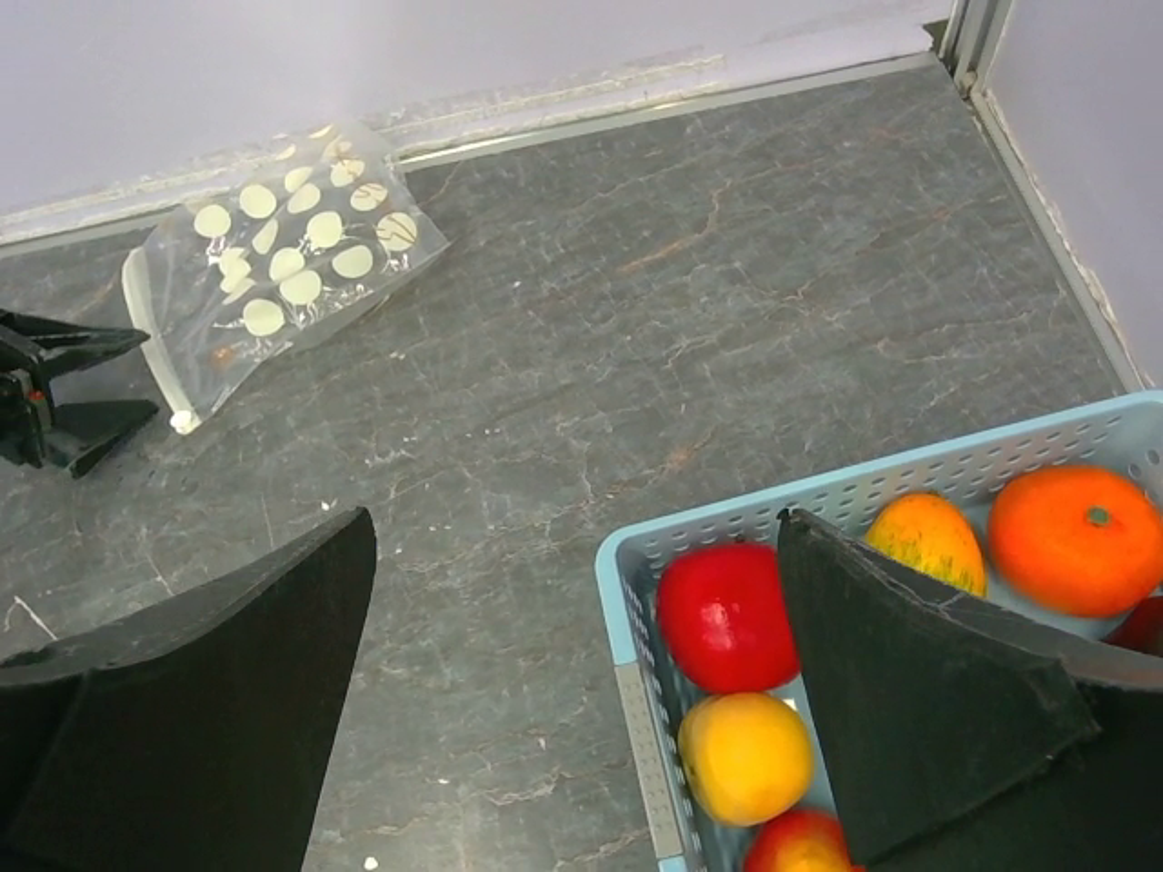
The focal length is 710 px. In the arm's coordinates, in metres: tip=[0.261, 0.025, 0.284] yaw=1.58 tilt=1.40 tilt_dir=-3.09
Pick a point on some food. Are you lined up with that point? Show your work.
Food: pixel (720, 613)
Spot straight below the gripper: (678, 705)
Error right in the image ≈ 0.027 m
Error up in the image ≈ 0.032 m
Image right, in the arm's axes = (cos(yaw), sin(yaw)) = (cos(1.58), sin(1.58)) = (-0.009, 1.000)
Image up, in the arm's axes = (-sin(yaw), cos(yaw)) = (-1.000, -0.009)
Move = error right × image right + error up × image up = 0.027 × (-0.009, 1.000) + 0.032 × (-1.000, -0.009) = (-0.032, 0.027) m
New position = tip + move = (0.261, 0.025) + (-0.032, 0.027) = (0.229, 0.052) m
Length of the move = √((-0.032)² + 0.027²) = 0.042 m
Lined up (within 0.02 m)? 0.042 ≥ 0.02, so no
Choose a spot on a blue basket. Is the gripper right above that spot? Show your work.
Blue basket: pixel (820, 496)
Spot straight below the gripper: (678, 705)
Error right in the image ≈ 0.082 m
Error up in the image ≈ 0.088 m
Image right, in the arm's axes = (cos(yaw), sin(yaw)) = (cos(1.58), sin(1.58)) = (-0.009, 1.000)
Image up, in the arm's axes = (-sin(yaw), cos(yaw)) = (-1.000, -0.009)
Move = error right × image right + error up × image up = 0.082 × (-0.009, 1.000) + 0.088 × (-1.000, -0.009) = (-0.089, 0.081) m
New position = tip + move = (0.261, 0.025) + (-0.089, 0.081) = (0.172, 0.106) m
Length of the move = √((-0.089)² + 0.081²) = 0.120 m
Lined up (within 0.02 m)? 0.120 ≥ 0.02, so no
